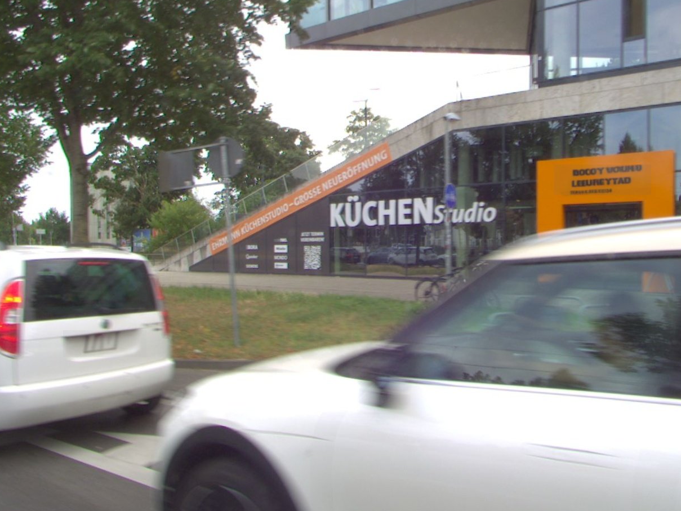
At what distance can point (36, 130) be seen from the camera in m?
19.4

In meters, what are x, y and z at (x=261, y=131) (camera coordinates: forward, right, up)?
(10.96, -1.51, 2.33)

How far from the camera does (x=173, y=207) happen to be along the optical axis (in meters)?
59.5

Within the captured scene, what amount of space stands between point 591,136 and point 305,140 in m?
23.0

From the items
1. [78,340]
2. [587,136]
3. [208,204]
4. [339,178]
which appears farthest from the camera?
[208,204]

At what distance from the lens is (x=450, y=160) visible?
1327 inches

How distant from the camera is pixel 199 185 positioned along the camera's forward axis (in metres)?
8.47

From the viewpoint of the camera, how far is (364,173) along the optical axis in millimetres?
22566

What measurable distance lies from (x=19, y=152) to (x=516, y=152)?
21366 millimetres

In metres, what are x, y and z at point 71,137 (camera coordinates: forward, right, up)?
(10.18, -4.67, 2.00)

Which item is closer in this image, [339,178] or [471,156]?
[339,178]

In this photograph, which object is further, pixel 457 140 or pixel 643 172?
pixel 457 140

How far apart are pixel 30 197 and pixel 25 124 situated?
35.2m

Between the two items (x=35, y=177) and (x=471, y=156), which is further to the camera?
(x=471, y=156)

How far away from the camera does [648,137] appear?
52.3 feet

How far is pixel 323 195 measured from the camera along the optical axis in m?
24.1

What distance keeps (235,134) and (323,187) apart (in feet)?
45.5

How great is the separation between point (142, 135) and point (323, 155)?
61.2 m

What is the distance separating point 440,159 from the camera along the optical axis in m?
33.9

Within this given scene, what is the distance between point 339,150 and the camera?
60.4 metres

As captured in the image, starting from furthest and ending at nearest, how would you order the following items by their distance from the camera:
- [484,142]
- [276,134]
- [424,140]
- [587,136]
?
[587,136]
[484,142]
[424,140]
[276,134]

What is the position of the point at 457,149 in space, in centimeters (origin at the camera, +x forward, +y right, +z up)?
(2948, 636, 553)

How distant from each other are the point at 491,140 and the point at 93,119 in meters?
21.4
